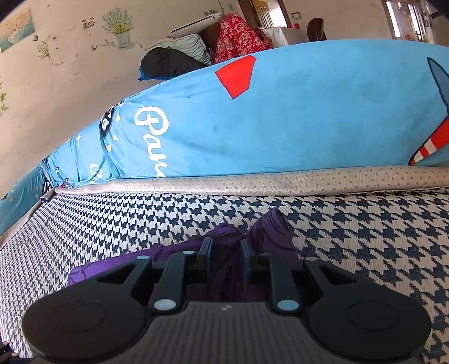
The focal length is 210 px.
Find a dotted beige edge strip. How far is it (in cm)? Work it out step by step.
Location: (281, 179)
Edges: (252, 174), (253, 196)
Size in the image = √((253 − 252)² + (196 − 174)²) = 22 px
Real size ≈ 2.9 cm
Distance from the camera = focal length × real size / size in the image = 210 × 2.9 / 22 = 27.7 cm
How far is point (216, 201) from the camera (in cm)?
27.9
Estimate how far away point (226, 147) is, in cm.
29.4
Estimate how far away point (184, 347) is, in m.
0.040
